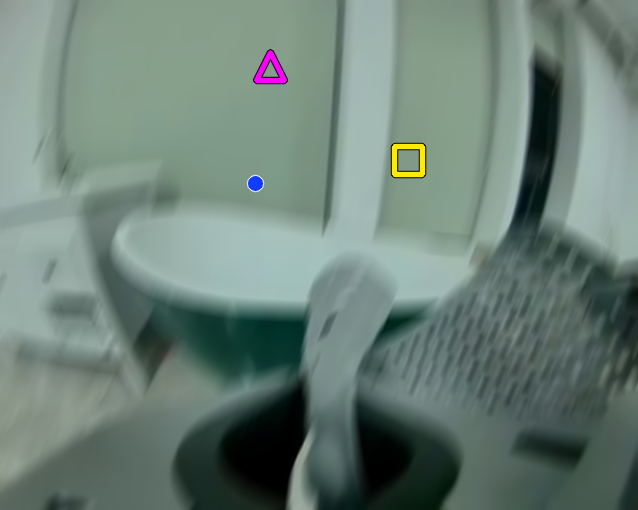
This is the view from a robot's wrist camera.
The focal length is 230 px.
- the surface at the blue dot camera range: 44.2 inches.
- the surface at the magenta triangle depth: 36.2 inches.
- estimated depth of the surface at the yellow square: 46.2 inches.
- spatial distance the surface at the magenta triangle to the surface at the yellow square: 34.2 inches.
